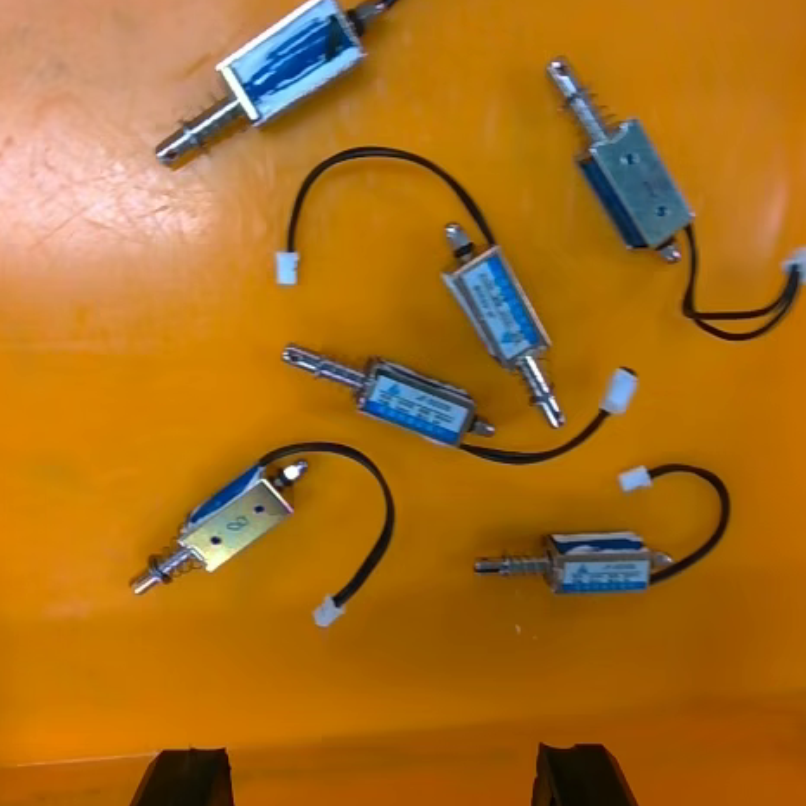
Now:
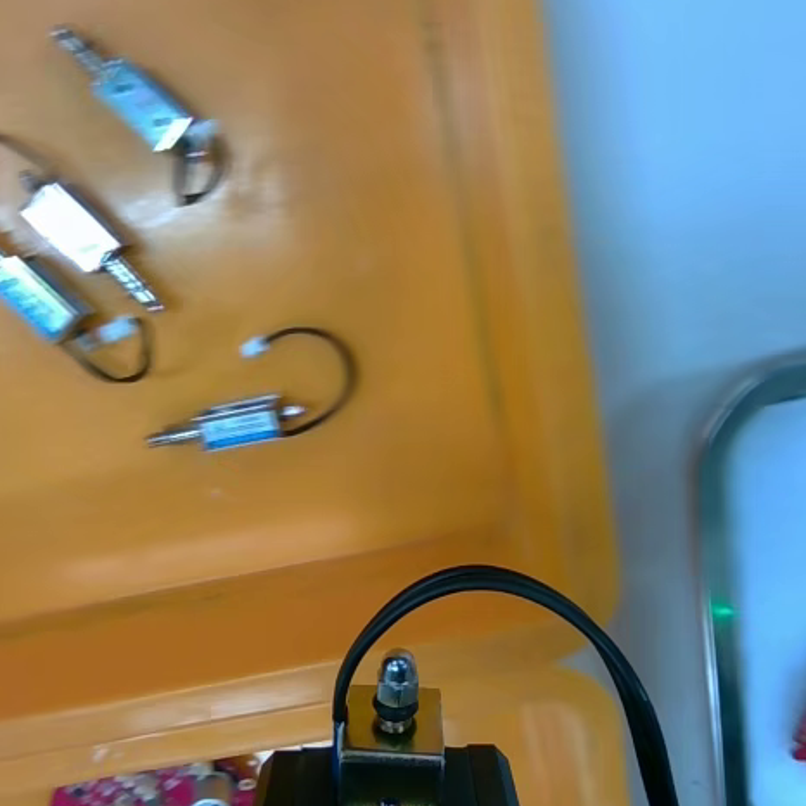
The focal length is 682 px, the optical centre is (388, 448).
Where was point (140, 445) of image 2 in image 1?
[454, 566]
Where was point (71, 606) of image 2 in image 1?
[300, 740]
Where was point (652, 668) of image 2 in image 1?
out of view
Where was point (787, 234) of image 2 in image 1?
out of view
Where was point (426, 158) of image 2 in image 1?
out of view
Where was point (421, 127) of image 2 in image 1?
out of view
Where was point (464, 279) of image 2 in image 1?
out of view
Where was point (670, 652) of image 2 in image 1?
out of view
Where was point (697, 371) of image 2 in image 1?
out of view
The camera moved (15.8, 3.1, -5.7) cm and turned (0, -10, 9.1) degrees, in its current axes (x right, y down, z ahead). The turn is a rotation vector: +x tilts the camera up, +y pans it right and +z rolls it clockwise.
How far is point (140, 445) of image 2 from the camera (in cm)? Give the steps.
Same point in image 1: (454, 566)
Lens distortion: small
Without the rotation = (454, 566) rotated by (0, 10, -9.1) degrees = (596, 548)
Disparity in x = 596 - 140 = 456 px
Pixels from centre = 596 - 388 = 208 px
Depth = (focal length · move right - pixels from centre · move ahead) / disparity = (682 · 15.8 - 208 · (-5.7)) / 456 = (10775.6 - (-1185.6)) / 456 = 11961.2 / 456 = 26.2 cm
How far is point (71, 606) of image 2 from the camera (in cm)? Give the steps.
Same point in image 1: (300, 740)
Lens distortion: small
Without the rotation = (300, 740) rotated by (0, 10, -9.1) degrees = (466, 740)
Disparity in x = 466 - 71 = 395 px
Pixels from centre = 466 - 388 = 78 px
Depth = (focal length · move right - pixels from centre · move ahead) / disparity = (682 · 15.8 - 78 · (-5.7)) / 395 = (10775.6 - (-444.6)) / 395 = 11220.2 / 395 = 28.4 cm
